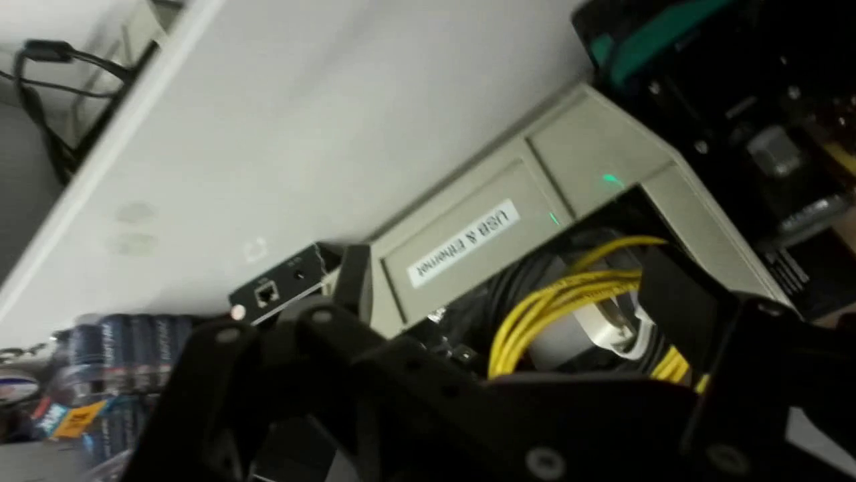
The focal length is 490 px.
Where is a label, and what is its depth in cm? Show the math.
Position in the image: (500, 218)
Endpoints: (409, 278), (515, 208)
Size in the image = sqrt((515 - 409)**2 + (278 - 208)**2) = 127 px
Real size ~ 6.6 cm
Distance from the camera = focal length * real size / size in the image = 490 * 6.6 / 127 = 25.5 cm
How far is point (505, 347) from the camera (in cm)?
30.1
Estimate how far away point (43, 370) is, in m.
0.339
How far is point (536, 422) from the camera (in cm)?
7.3
